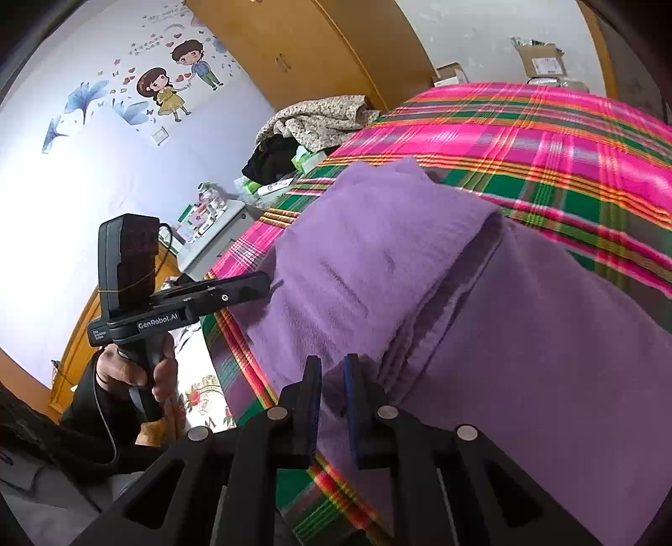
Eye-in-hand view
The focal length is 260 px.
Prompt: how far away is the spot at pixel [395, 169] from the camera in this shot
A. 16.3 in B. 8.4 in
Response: B

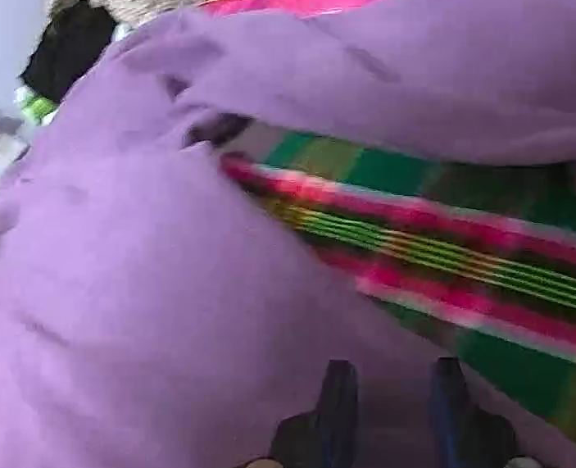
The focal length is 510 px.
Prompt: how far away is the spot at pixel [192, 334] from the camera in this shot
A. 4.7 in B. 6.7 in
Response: B

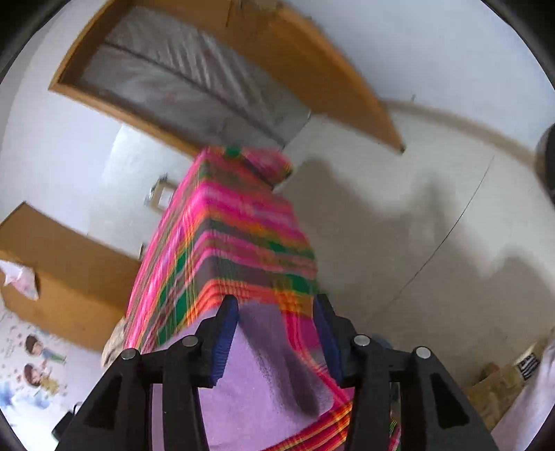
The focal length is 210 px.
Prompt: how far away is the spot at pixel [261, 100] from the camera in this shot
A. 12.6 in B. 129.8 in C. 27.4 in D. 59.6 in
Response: D

